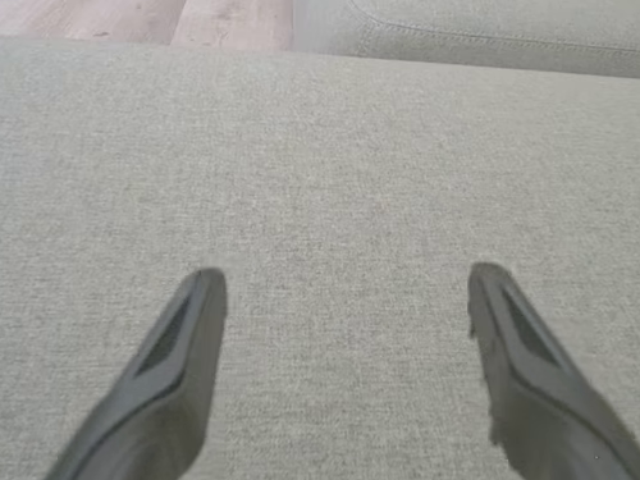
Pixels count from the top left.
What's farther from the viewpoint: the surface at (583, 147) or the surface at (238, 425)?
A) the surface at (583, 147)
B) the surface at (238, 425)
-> A
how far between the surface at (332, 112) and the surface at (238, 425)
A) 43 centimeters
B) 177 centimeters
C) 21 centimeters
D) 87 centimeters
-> C
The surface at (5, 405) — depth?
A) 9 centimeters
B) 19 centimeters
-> B
